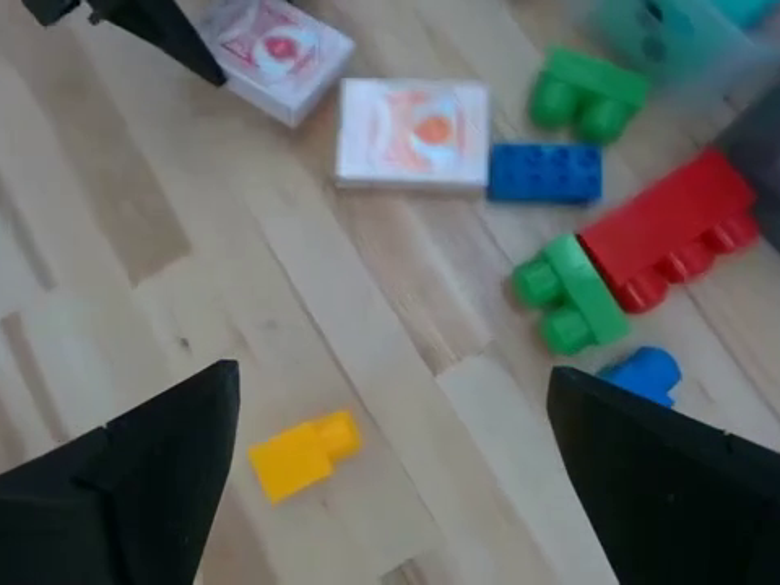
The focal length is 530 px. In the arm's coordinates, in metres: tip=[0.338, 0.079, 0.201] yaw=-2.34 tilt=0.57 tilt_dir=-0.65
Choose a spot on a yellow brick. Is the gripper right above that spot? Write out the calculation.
Yellow brick: pixel (306, 452)
Going straight down, the gripper lands at: (391, 398)
Gap right in the picture ≈ -0.046 m
Gap up in the picture ≈ -0.030 m
Picture right, in the arm's axes = (cos(yaw), sin(yaw)) = (cos(-2.34), sin(-2.34)) = (-0.696, -0.718)
Picture up, in the arm's axes = (-sin(yaw), cos(yaw)) = (0.718, -0.696)
Move = gap right × picture right + gap up × picture up = -0.046 × (-0.696, -0.718) + (-0.030) × (0.718, -0.696) = (0.010, 0.054) m
New position = tip + move = (0.338, 0.079) + (0.010, 0.054) = (0.348, 0.133) m
Distance to move = √(0.010² + 0.054²) = 0.055 m
Lined up (within 0.02 m)? 0.055 ≥ 0.02, so no
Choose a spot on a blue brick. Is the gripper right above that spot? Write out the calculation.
Blue brick: pixel (543, 171)
Going straight down, the gripper lands at: (391, 398)
Gap right in the picture ≈ 0.092 m
Gap up in the picture ≈ 0.134 m
Picture right, in the arm's axes = (cos(yaw), sin(yaw)) = (cos(-2.34), sin(-2.34)) = (-0.696, -0.718)
Picture up, in the arm's axes = (-sin(yaw), cos(yaw)) = (0.718, -0.696)
Move = gap right × picture right + gap up × picture up = 0.092 × (-0.696, -0.718) + 0.134 × (0.718, -0.696) = (0.032, -0.159) m
New position = tip + move = (0.338, 0.079) + (0.032, -0.159) = (0.370, -0.080) m
Distance to move = √(0.032² + (-0.159)²) = 0.162 m
Lined up (within 0.02 m)? 0.162 ≥ 0.02, so no
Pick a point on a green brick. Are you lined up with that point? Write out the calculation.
Green brick: pixel (569, 293)
Going straight down, the gripper lands at: (391, 398)
Gap right in the picture ≈ 0.099 m
Gap up in the picture ≈ 0.056 m
Picture right, in the arm's axes = (cos(yaw), sin(yaw)) = (cos(-2.34), sin(-2.34)) = (-0.696, -0.718)
Picture up, in the arm's axes = (-sin(yaw), cos(yaw)) = (0.718, -0.696)
Move = gap right × picture right + gap up × picture up = 0.099 × (-0.696, -0.718) + 0.056 × (0.718, -0.696) = (-0.029, -0.110) m
New position = tip + move = (0.338, 0.079) + (-0.029, -0.110) = (0.309, -0.031) m
Distance to move = √((-0.029)² + (-0.110)²) = 0.114 m
Lined up (within 0.02 m)? 0.114 ≥ 0.02, so no
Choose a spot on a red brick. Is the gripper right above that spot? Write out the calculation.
Red brick: pixel (663, 236)
Going straight down, the gripper lands at: (391, 398)
Gap right in the picture ≈ 0.152 m
Gap up in the picture ≈ 0.089 m
Picture right, in the arm's axes = (cos(yaw), sin(yaw)) = (cos(-2.34), sin(-2.34)) = (-0.696, -0.718)
Picture up, in the arm's axes = (-sin(yaw), cos(yaw)) = (0.718, -0.696)
Move = gap right × picture right + gap up × picture up = 0.152 × (-0.696, -0.718) + 0.089 × (0.718, -0.696) = (-0.042, -0.171) m
New position = tip + move = (0.338, 0.079) + (-0.042, -0.171) = (0.296, -0.092) m
Distance to move = √((-0.042)² + (-0.171)²) = 0.176 m
Lined up (within 0.02 m)? 0.176 ≥ 0.02, so no
